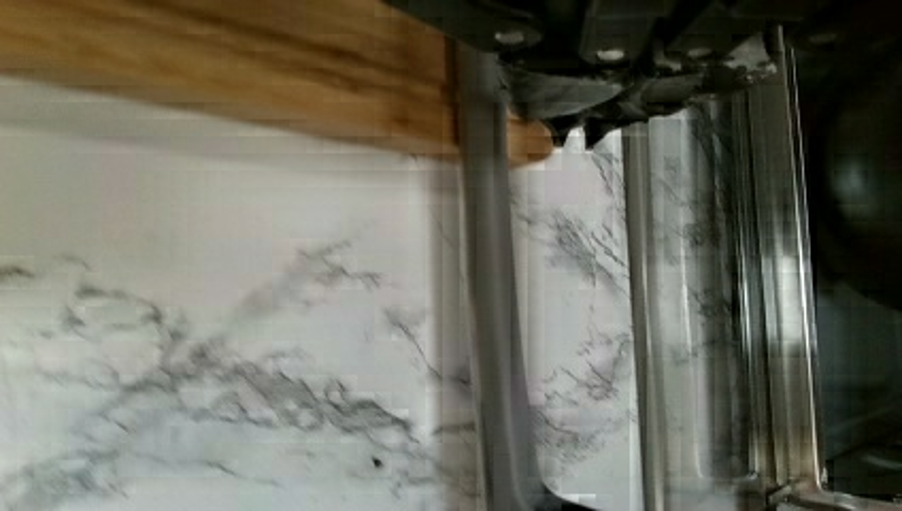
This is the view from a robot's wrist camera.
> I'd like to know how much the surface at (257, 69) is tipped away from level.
4 degrees.
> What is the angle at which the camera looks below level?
53 degrees.
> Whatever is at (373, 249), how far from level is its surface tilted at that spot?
0 degrees.
